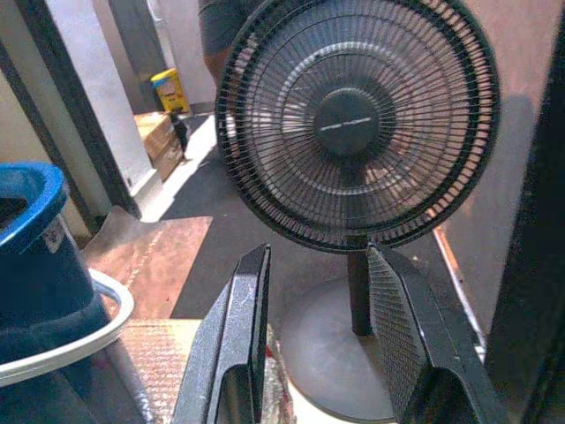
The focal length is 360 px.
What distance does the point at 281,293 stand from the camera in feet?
2.774

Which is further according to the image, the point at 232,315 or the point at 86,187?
the point at 86,187

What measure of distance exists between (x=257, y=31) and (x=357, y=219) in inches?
10.50

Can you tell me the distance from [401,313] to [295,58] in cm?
40.1

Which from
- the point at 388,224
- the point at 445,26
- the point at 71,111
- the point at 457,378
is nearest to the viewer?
the point at 457,378

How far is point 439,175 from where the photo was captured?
1.459ft

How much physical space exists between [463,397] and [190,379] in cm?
5.0

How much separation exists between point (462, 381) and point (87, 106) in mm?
1176

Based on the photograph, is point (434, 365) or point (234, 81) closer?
point (434, 365)

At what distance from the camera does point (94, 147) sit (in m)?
1.081

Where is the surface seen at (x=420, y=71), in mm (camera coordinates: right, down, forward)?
(160, -154, 410)

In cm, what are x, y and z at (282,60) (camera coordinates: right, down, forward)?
(0.3, -17.5, 43.4)

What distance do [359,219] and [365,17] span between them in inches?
9.58

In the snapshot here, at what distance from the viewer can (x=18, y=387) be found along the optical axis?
24.3cm

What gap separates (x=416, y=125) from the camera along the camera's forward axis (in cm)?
43.2

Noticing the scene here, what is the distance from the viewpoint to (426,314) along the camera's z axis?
7.7cm

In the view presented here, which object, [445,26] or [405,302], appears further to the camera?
[445,26]

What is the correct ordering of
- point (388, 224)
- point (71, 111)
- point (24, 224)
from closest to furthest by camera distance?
point (24, 224) → point (388, 224) → point (71, 111)

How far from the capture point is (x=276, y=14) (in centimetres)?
41.8

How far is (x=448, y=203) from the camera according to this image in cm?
44.4

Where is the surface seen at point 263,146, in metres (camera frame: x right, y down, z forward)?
(-0.023, -0.078, 0.472)

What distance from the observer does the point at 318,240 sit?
49.6 cm

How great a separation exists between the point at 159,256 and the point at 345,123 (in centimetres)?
77.7
